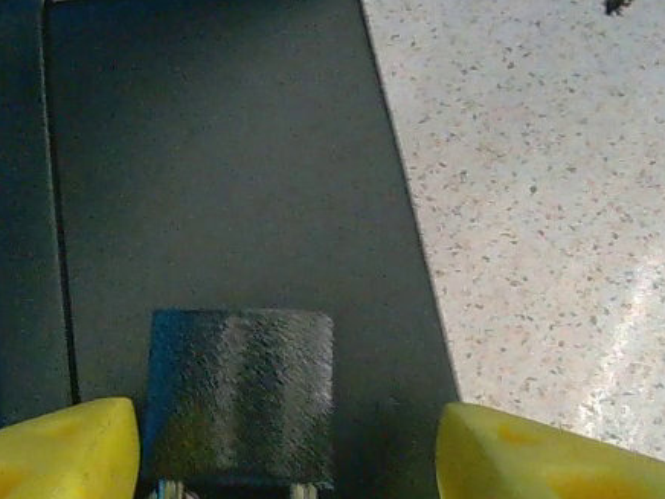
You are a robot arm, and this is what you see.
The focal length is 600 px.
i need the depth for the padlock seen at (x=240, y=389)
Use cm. 9.4 cm.
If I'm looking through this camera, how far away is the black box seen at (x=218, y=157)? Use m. 0.118 m.
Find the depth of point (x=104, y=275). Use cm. 10.9 cm.
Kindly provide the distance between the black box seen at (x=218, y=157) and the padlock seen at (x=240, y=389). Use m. 0.048 m.
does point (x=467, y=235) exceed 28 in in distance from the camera No.
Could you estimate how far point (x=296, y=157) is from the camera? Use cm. 12.0 cm.
